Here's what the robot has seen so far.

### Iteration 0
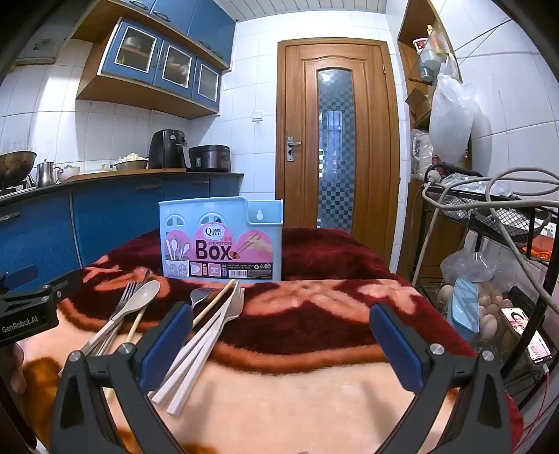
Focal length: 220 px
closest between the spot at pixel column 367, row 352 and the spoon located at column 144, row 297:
The spot at pixel column 367, row 352.
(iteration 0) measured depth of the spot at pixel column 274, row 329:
7.5 inches.

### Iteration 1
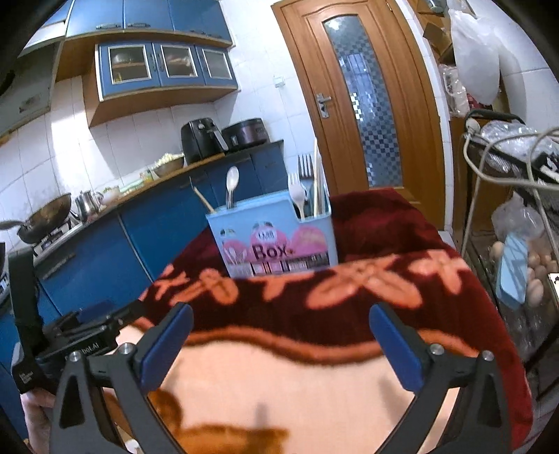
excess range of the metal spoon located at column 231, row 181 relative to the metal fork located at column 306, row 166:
2.9 inches.
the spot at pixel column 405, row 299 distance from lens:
8.1 inches.
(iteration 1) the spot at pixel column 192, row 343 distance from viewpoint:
9.4 inches.
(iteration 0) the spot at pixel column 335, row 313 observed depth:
8.4 inches.
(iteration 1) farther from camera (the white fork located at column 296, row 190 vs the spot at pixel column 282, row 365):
The white fork located at column 296, row 190.
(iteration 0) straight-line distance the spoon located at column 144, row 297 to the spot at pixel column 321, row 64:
69.0 inches.
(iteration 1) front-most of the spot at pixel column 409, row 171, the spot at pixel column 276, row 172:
The spot at pixel column 409, row 171.
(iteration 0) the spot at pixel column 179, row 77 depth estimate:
37.3 inches.
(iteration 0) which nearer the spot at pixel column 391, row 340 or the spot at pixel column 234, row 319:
The spot at pixel column 391, row 340.
